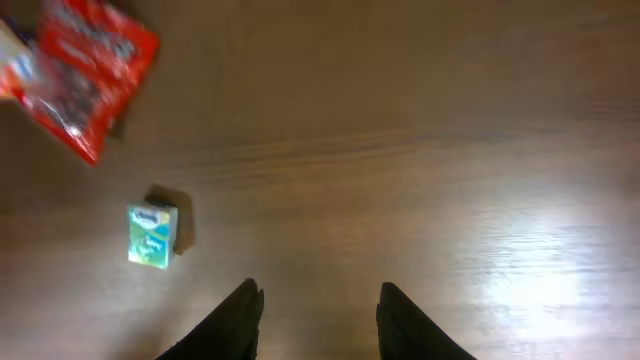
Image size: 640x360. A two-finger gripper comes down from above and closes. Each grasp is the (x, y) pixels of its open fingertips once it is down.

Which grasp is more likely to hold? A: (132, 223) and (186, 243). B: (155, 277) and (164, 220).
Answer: A

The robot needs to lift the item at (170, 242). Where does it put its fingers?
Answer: [[131, 202], [186, 247]]

